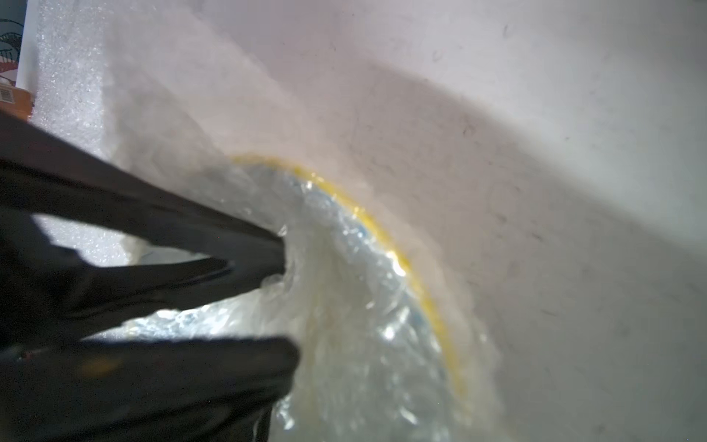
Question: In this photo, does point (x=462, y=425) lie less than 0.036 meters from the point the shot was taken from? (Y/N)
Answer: N

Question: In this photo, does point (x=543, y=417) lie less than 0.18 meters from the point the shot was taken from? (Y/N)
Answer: Y

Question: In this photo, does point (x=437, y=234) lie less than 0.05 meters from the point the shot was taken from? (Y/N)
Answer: N

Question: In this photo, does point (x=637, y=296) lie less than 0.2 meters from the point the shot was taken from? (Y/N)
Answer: Y

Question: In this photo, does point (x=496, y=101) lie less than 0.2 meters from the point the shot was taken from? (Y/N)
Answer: Y

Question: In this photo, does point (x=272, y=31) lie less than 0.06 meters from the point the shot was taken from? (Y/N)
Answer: N

